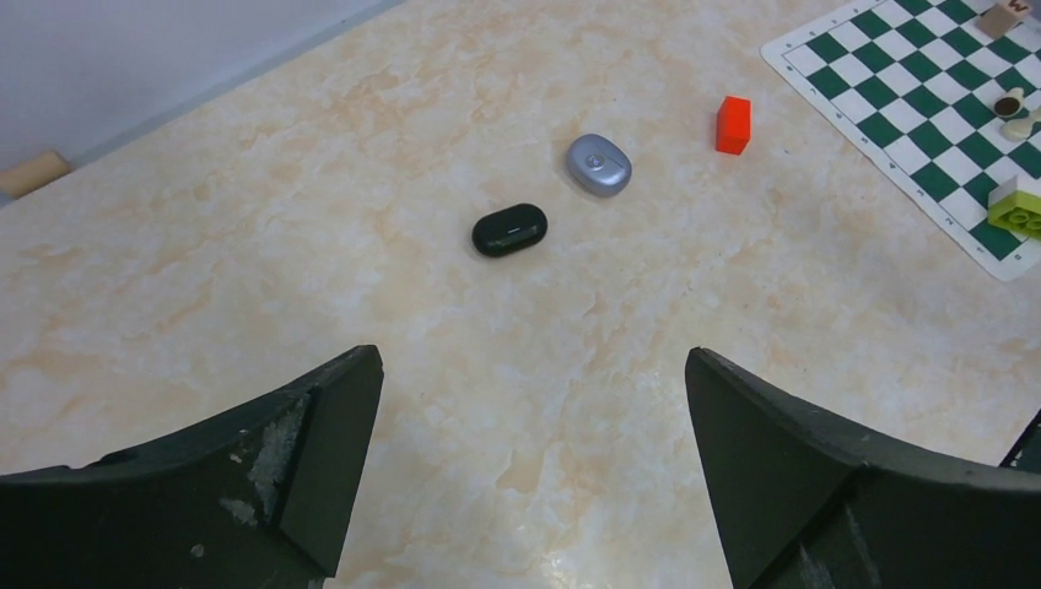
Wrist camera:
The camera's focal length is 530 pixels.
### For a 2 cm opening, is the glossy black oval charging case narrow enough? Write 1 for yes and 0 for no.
0

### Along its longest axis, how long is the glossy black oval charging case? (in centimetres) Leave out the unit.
6.5

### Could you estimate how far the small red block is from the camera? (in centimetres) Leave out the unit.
51.2

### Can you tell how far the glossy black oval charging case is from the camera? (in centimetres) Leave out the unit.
44.7

